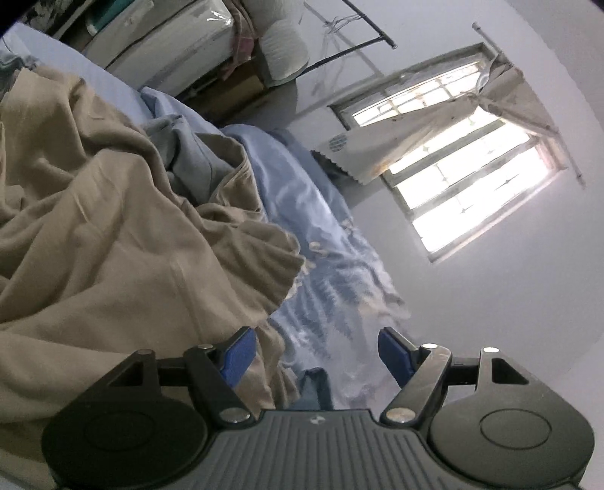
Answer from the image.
**Question:** Which of the surface at (x=195, y=184) and the surface at (x=470, y=180) is at the greater distance from the camera? Return JSON.
**Answer:** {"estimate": "surface at (x=470, y=180)"}

**Question:** distance camera the surface at (x=164, y=274)
(Unit: centimeters) Return JSON.
**Answer:** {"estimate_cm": 15.6}

**Question:** Relative to the camera, is the surface at (x=130, y=210) nearer than the surface at (x=341, y=183)? Return JSON.
**Answer:** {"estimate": true}

**Question:** At what distance from the camera does the surface at (x=411, y=316) appear? (Unit: centimeters) Return JSON.
**Answer:** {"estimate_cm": 127.5}

